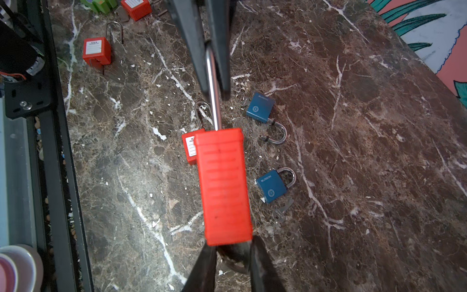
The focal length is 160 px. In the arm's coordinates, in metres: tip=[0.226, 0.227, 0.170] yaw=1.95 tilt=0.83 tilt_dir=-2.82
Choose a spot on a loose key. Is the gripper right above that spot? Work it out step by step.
Loose key: pixel (280, 212)
Going straight down, the gripper lands at: (229, 244)
Error right in the picture ≈ 0.087 m
Error up in the picture ≈ 0.018 m
Picture right, in the arm's axes = (cos(yaw), sin(yaw)) = (cos(1.95), sin(1.95)) = (-0.370, 0.929)
Picture up, in the arm's axes = (-sin(yaw), cos(yaw)) = (-0.929, -0.370)
Move = error right × picture right + error up × picture up = 0.087 × (-0.370, 0.929) + 0.018 × (-0.929, -0.370) = (-0.049, 0.074) m
New position = tip + move = (0.226, 0.227) + (-0.049, 0.074) = (0.177, 0.301) m
Length of the move = √((-0.049)² + 0.074²) = 0.089 m
Lined up (within 0.02 m)? 0.089 ≥ 0.02, so no
